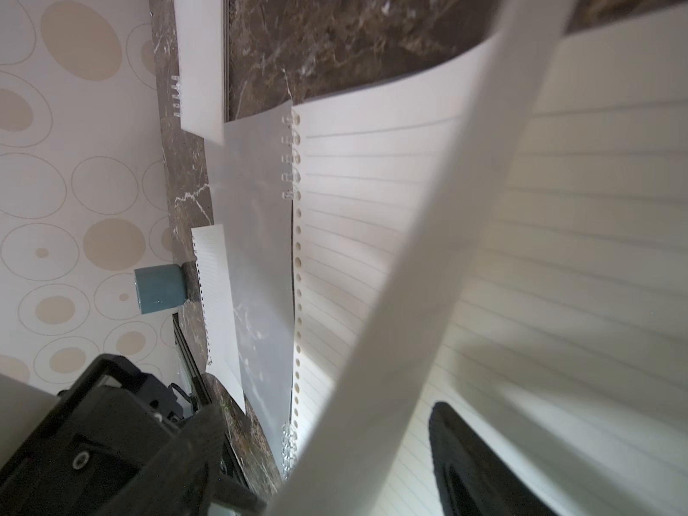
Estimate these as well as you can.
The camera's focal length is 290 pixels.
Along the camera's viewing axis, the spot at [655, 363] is 7.3 cm out.
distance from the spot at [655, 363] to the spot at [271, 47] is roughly 22.2 cm
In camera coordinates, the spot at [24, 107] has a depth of 42.9 cm.
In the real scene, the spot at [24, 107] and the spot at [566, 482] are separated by 73.5 cm, point to point.
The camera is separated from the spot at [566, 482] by 9.1 cm.
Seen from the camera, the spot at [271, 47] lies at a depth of 18.4 cm.
